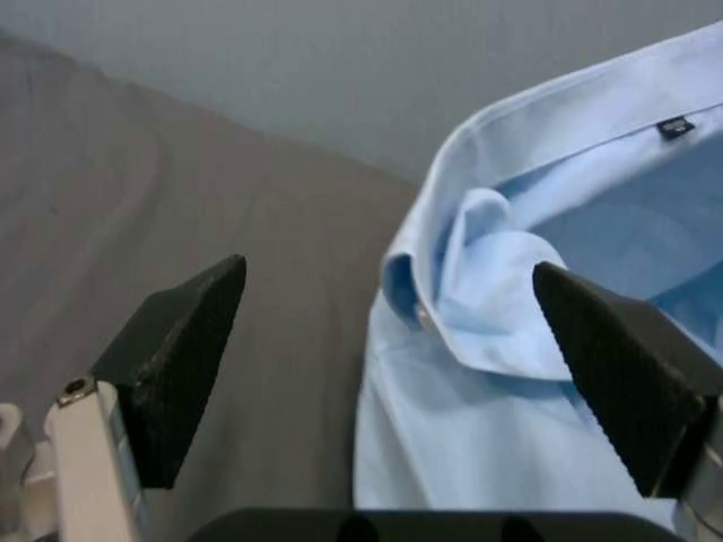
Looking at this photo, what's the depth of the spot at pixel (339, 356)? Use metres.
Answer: Roughly 0.252 metres from the viewpoint.
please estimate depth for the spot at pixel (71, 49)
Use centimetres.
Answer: Estimated at 47.3 centimetres.
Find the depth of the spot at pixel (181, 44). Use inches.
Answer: Roughly 18.8 inches from the viewpoint.
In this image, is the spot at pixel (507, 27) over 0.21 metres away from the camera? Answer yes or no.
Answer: Yes.
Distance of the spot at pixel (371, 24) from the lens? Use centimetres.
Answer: 47.2 centimetres, roughly.
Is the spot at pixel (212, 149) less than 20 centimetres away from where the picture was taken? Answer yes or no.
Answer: No.
